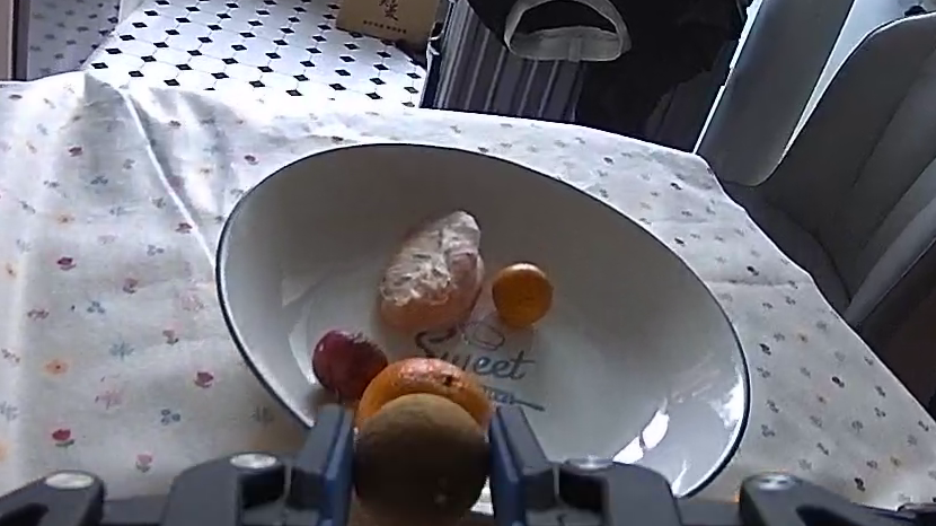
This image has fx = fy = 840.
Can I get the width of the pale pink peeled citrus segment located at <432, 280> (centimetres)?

Roughly 4 cm

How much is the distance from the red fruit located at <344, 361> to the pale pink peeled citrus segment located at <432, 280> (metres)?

Roughly 0.06 m

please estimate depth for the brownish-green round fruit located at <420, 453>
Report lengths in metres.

Roughly 0.13 m

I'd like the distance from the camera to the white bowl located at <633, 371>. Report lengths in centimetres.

Roughly 33 cm

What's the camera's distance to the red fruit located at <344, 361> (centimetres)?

Roughly 27 cm

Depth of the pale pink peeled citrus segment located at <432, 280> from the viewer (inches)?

Roughly 13 in

